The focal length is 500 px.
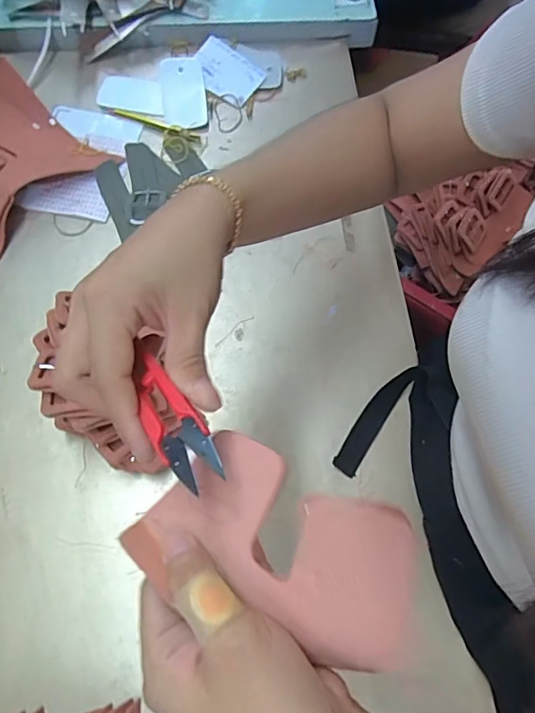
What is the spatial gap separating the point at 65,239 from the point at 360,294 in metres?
0.326

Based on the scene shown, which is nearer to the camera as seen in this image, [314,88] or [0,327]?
[0,327]

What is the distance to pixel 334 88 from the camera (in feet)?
2.104

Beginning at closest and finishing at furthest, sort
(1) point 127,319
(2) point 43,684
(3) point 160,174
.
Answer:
1. (1) point 127,319
2. (2) point 43,684
3. (3) point 160,174

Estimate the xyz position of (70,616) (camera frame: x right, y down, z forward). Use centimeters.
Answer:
(-16.3, 21.6, 41.6)

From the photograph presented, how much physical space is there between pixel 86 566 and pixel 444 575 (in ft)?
0.992

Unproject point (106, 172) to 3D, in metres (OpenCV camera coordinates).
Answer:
(-0.182, -0.208, 0.569)

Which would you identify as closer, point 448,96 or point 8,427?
point 448,96

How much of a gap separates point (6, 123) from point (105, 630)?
0.533 metres

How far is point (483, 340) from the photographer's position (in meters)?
0.275

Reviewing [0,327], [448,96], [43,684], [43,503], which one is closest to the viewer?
[448,96]

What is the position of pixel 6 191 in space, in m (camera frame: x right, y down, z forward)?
(-0.273, -0.172, 0.526)

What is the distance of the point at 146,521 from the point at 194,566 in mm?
40

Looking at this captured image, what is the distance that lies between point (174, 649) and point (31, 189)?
509 millimetres

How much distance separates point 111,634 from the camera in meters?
0.411

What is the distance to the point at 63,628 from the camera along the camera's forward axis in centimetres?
41.3

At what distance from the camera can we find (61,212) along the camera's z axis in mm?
557

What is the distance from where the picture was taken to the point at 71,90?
0.618 m

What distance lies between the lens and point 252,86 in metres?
0.623

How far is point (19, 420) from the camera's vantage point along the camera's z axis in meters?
0.469

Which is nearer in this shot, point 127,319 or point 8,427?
point 127,319

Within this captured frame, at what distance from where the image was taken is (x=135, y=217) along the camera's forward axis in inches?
21.38

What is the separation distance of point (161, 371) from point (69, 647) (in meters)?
0.304
